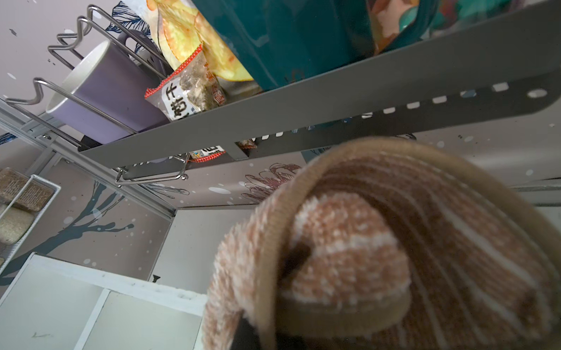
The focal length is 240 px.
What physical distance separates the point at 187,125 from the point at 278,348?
152mm

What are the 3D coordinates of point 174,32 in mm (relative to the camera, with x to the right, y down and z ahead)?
(-87, -109, 183)

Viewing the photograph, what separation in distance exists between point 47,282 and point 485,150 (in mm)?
654

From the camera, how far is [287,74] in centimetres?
13.3

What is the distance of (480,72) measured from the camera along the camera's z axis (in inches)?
4.33

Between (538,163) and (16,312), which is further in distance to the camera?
(538,163)

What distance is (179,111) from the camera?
0.631 ft

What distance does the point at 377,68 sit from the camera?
4.55 inches

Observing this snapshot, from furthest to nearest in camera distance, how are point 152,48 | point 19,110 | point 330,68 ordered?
point 19,110 > point 152,48 > point 330,68

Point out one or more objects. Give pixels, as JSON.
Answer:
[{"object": "bunched cloth", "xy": [403, 246]}]

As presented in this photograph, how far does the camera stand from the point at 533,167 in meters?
0.410

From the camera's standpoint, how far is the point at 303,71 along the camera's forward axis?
0.130 meters

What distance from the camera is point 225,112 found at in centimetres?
15.5

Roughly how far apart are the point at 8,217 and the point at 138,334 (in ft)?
1.340

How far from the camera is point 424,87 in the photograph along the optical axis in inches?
4.69

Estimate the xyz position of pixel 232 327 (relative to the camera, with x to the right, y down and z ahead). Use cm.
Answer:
(-1.6, 4.7, 8.0)

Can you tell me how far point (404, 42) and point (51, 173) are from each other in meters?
0.731
